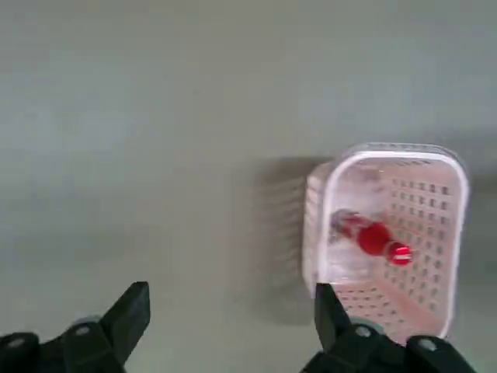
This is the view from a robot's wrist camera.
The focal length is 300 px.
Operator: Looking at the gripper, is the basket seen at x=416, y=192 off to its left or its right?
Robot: It's right for the basket seen at x=416, y=192.
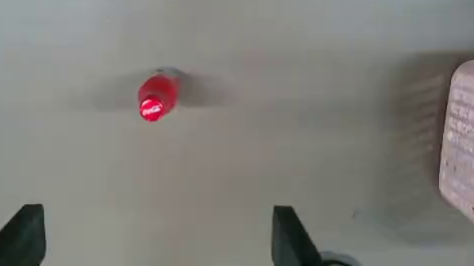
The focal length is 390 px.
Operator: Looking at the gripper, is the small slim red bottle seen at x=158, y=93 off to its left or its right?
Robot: It's left for the small slim red bottle seen at x=158, y=93.
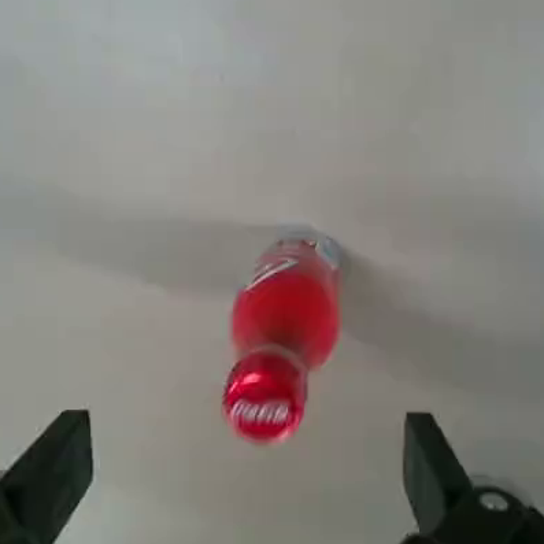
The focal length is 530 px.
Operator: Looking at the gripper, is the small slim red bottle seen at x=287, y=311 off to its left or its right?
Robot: It's right for the small slim red bottle seen at x=287, y=311.
